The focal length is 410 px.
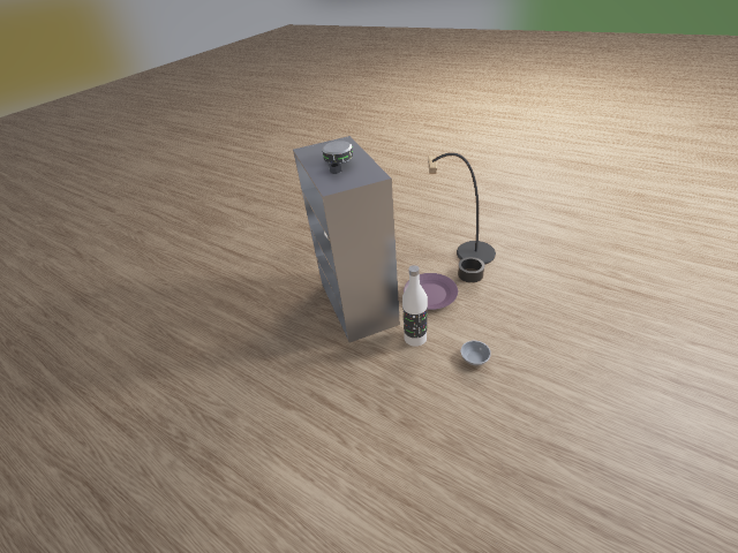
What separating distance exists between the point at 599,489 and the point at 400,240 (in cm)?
113.9

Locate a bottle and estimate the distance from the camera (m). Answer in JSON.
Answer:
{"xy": [414, 310], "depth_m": 1.250}

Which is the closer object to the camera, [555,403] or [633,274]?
[555,403]

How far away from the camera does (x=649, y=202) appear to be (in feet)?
6.13

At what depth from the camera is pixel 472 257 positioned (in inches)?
63.17

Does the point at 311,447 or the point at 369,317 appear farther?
the point at 369,317

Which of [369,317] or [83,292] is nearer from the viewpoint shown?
[369,317]

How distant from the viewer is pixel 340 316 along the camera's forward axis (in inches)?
58.41

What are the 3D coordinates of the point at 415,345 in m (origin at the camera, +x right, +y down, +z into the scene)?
(0.153, 0.225, 1.355)

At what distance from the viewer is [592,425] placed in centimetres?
110.3

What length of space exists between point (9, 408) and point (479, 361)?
1.49m

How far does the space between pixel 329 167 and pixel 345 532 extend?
2.971 ft

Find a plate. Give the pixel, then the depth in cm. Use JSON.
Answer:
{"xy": [437, 289], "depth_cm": 154.8}

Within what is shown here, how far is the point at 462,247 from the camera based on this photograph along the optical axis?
5.603 feet

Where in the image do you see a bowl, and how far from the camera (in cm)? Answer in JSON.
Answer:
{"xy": [475, 353], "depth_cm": 131.2}

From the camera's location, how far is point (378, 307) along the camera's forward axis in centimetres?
134.3

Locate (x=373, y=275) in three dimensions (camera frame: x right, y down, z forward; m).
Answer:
(0.012, -0.002, 1.252)

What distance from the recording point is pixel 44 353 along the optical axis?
4.863 feet

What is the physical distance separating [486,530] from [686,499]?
46.9 cm

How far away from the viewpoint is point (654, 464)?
1.01 metres
